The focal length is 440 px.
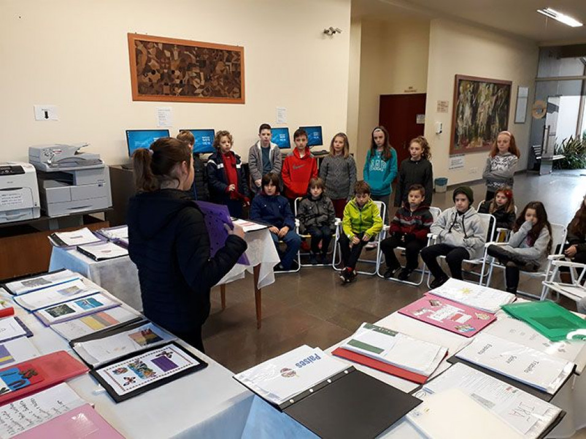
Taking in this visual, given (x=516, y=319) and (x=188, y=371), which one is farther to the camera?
(x=516, y=319)

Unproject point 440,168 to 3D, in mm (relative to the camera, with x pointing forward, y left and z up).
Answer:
(9133, -3066, 1054)

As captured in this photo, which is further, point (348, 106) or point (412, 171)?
point (348, 106)

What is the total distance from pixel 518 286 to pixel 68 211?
13.5 ft

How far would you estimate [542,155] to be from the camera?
1224cm

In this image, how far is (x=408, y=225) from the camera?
4266 mm

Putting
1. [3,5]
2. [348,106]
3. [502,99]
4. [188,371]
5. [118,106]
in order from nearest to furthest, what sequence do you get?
[188,371]
[3,5]
[118,106]
[348,106]
[502,99]

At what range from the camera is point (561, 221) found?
21.5 feet

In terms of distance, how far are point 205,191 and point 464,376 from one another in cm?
399

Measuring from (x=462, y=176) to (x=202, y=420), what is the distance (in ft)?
31.9

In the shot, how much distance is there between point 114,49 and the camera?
4.45 metres

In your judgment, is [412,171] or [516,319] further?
[412,171]

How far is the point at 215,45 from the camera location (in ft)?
17.1

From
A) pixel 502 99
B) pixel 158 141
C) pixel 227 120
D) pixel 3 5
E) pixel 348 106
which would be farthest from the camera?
pixel 502 99

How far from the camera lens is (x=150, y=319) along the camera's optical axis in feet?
5.92

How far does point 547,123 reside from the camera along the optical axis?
41.0 ft

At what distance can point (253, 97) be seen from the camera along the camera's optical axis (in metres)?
5.74

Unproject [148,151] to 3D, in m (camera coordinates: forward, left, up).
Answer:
(1.65, 0.54, 0.26)

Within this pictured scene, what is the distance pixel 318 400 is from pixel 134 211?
98 cm

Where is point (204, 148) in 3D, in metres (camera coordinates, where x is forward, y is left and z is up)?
(5.11, 1.04, 0.83)

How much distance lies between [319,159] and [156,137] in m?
2.40

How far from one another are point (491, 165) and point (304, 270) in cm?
250

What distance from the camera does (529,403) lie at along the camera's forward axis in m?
1.27
